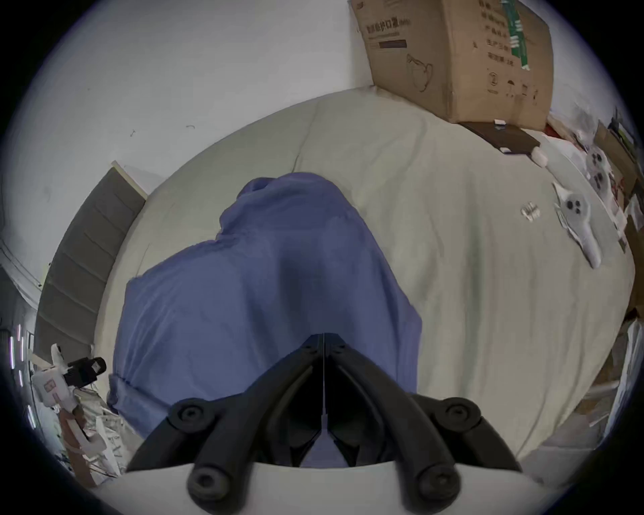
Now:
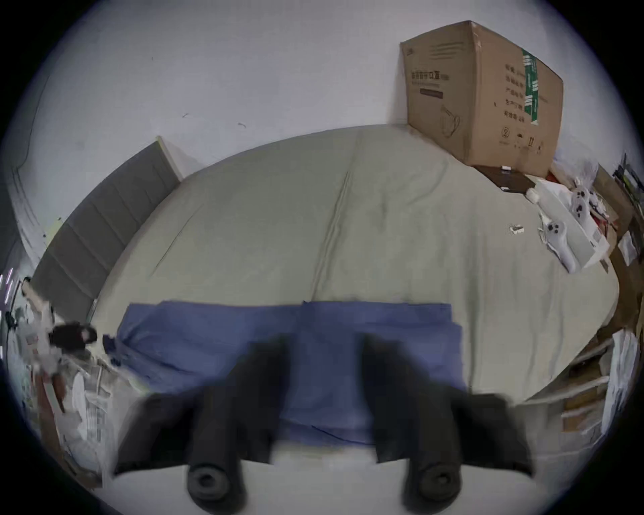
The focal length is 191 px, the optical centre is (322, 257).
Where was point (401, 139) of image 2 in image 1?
[366, 103]
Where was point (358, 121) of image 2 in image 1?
[316, 92]
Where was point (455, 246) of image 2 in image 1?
[446, 258]
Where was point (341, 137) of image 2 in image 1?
[295, 114]
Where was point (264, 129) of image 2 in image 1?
[214, 125]
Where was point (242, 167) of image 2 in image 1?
[193, 175]
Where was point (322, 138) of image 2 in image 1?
[275, 120]
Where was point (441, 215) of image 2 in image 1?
[423, 204]
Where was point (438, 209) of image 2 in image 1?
[417, 194]
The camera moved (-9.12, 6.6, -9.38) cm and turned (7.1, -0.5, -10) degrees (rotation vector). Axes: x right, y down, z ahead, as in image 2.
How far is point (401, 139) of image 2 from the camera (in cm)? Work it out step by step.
Match in image 1: (366, 103)
Lens distortion: too large to triangulate
Depth by eye ≈ 62.5 cm
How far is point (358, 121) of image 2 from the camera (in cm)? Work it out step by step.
Match in image 1: (316, 92)
Lens distortion: too large to triangulate
Depth by eye ≈ 86.1 cm
